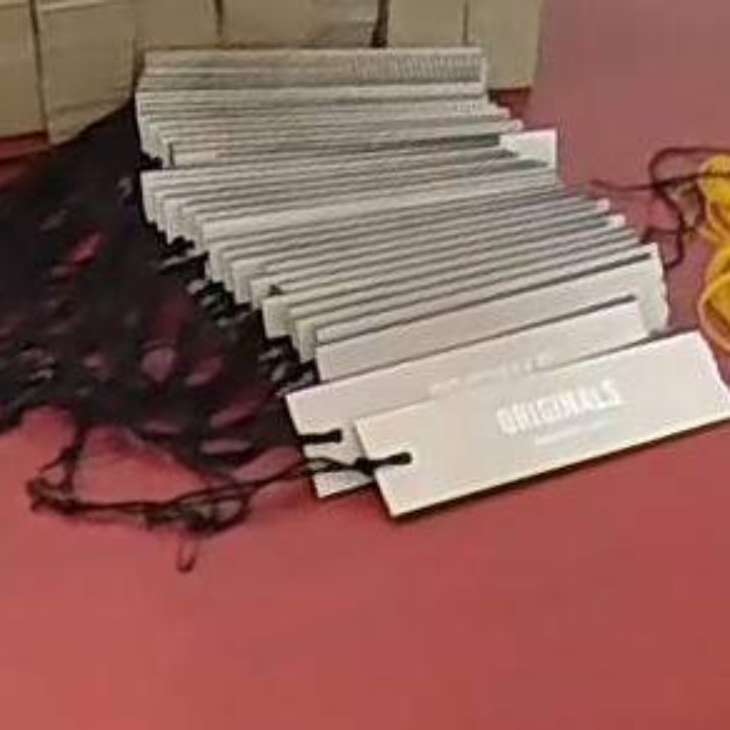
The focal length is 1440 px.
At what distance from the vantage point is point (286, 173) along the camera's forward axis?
1.642 feet

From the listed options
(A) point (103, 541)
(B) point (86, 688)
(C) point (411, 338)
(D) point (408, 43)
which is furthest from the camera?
(D) point (408, 43)

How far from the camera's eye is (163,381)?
1.494 ft

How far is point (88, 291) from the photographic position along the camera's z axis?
48.2 cm

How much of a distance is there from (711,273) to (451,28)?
0.151m

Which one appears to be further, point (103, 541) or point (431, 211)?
point (431, 211)

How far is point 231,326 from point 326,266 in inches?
1.43

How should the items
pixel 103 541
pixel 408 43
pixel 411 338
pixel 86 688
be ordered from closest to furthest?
pixel 86 688, pixel 103 541, pixel 411 338, pixel 408 43

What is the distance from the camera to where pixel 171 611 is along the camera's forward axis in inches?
15.33

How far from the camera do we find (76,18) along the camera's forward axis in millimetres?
537

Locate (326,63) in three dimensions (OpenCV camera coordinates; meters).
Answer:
(-0.014, -0.112, 0.560)

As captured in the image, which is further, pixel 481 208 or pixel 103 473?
pixel 481 208

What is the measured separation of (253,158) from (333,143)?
1.18 inches

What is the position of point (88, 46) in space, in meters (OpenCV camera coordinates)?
(-0.099, -0.113, 0.544)

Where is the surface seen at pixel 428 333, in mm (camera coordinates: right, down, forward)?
(20, -9, 450)

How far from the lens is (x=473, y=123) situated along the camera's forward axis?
0.537 m

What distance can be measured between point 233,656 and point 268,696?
0.050ft

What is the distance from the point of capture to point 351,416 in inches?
17.00

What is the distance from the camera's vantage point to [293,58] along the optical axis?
1.843ft

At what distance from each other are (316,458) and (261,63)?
0.193m

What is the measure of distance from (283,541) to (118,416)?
0.071 metres

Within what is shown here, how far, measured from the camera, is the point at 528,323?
0.464 meters

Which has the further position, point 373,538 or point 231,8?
point 231,8
